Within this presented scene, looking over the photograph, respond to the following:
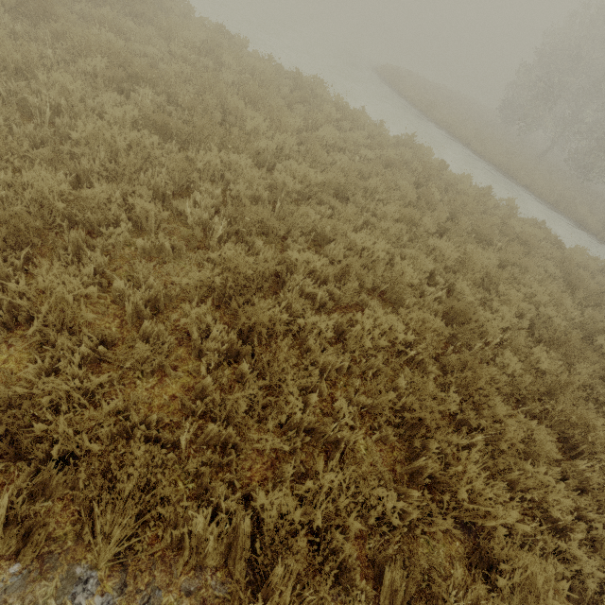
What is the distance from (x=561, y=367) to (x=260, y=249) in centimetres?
565

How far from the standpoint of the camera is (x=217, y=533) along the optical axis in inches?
88.4

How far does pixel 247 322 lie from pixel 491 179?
58.3ft

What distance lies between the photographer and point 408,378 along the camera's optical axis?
3.89 meters

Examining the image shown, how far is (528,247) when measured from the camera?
9.23 metres

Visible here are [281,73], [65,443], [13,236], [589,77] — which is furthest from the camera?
[589,77]

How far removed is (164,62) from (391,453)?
31.5ft

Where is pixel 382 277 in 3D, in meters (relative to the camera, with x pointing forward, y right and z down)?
(5.27, 1.39, -0.44)

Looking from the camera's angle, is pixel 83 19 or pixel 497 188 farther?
pixel 497 188

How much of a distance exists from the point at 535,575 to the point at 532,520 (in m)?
1.28

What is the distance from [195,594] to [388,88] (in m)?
26.2

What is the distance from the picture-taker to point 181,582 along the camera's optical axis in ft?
6.61

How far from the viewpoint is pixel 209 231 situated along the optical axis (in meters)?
4.59

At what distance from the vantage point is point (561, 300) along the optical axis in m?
7.17

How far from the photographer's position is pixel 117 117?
15.5 feet

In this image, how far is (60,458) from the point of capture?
2.35 meters

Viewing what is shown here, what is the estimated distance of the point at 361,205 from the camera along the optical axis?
6848 millimetres

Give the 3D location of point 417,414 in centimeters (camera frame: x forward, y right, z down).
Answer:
(337, 128, 125)

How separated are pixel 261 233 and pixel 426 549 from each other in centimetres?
461

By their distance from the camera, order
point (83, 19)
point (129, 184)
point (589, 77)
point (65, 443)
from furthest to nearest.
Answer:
point (589, 77) → point (83, 19) → point (129, 184) → point (65, 443)

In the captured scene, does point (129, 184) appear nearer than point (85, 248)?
No

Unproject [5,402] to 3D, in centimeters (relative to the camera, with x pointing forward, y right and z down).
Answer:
(229, -225, 76)

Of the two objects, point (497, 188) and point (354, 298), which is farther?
point (497, 188)
